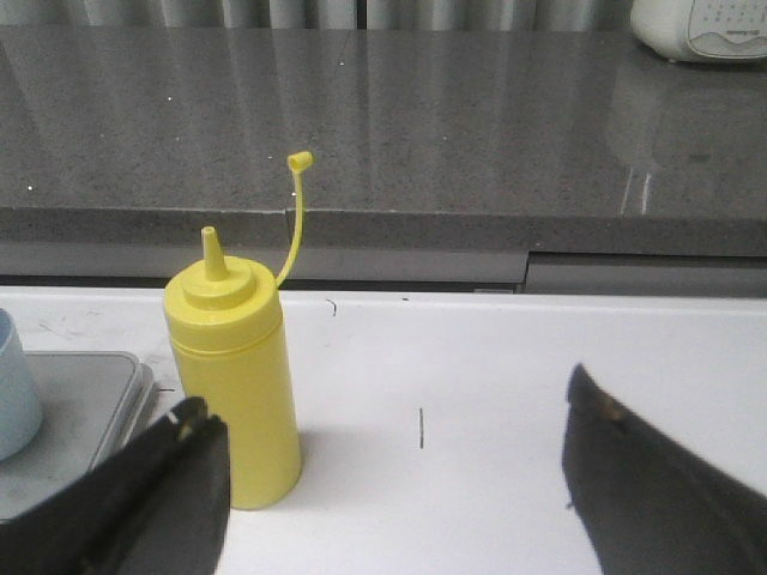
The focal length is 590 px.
Q1. Which side would I find the cup @ [19, 404] on relative to my fingers, left or right?
A1. left

Q2. How far must I push the gripper forward so the fingertips line up with the yellow bottle @ [222, 302] in mm?
A2. about 180 millimeters

Q3. Does the yellow bottle @ [222, 302] appear on the right-hand side relative to the gripper? (yes/no)
A3. no

Q4. Ignoring left-right and up-down, how far ahead of the fingers along the gripper's pointing direction is the cup @ [19, 404] in mm?
A4. about 214 millimeters

